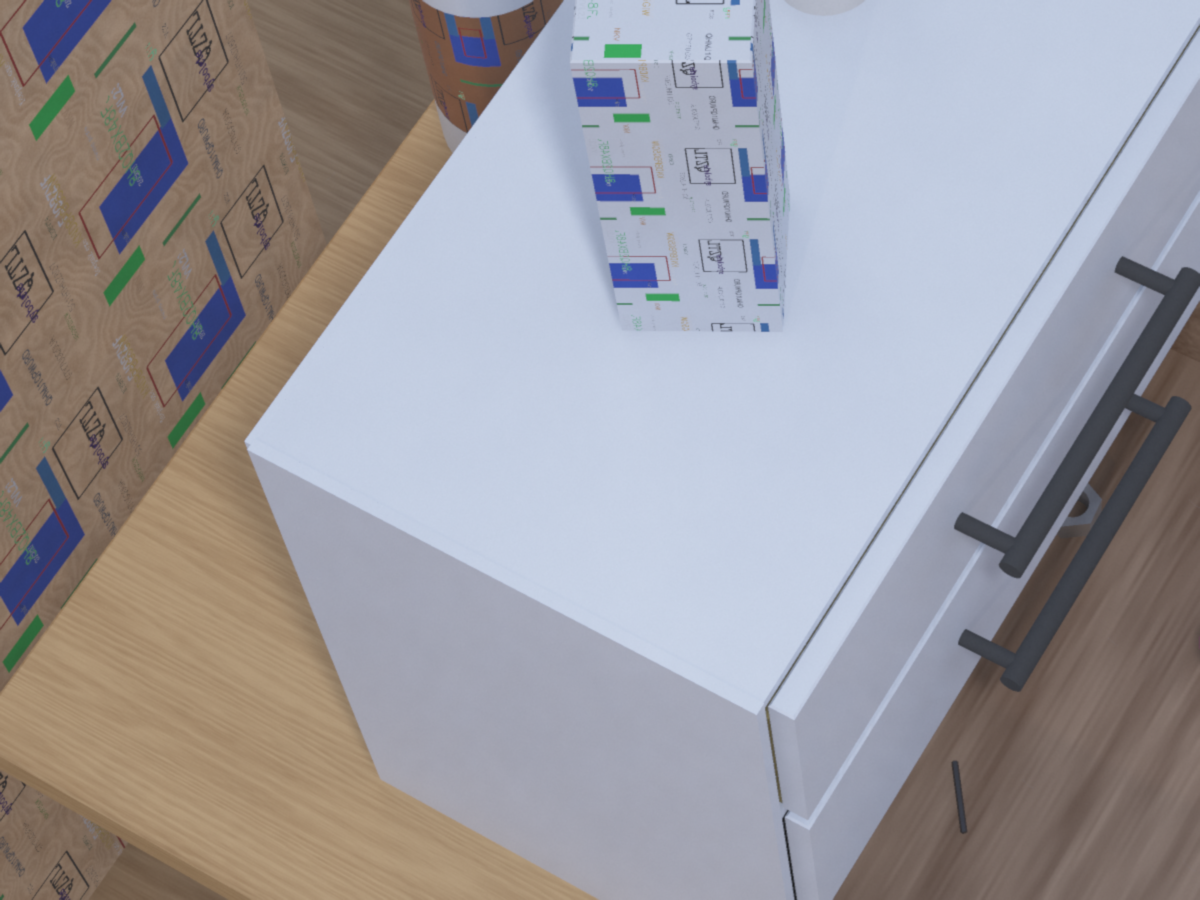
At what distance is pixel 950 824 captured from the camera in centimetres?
171.8

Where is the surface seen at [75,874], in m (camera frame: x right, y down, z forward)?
(-0.401, 0.325, 2.705)

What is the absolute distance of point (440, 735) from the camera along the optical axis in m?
1.648

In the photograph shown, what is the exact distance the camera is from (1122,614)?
1.761 m

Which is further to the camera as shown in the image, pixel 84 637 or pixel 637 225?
pixel 84 637

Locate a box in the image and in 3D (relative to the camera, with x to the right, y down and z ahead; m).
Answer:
(686, 159), at (0.033, -0.111, 1.352)

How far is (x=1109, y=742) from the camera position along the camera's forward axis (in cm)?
173.0

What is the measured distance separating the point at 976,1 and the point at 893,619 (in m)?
0.277

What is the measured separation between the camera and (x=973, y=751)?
1.735 m

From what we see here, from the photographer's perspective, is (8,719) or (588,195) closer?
(588,195)

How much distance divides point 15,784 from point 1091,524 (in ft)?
3.410

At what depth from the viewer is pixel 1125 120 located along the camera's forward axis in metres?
1.496

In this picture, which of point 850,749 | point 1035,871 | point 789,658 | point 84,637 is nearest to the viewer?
point 789,658

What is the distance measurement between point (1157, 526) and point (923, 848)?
8.26 inches

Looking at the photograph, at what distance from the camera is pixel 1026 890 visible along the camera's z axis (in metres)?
1.698

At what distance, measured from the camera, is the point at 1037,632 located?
1574 millimetres

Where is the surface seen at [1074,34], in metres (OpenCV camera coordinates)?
(0.204, -0.178, 1.519)

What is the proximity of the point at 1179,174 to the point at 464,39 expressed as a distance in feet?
1.387
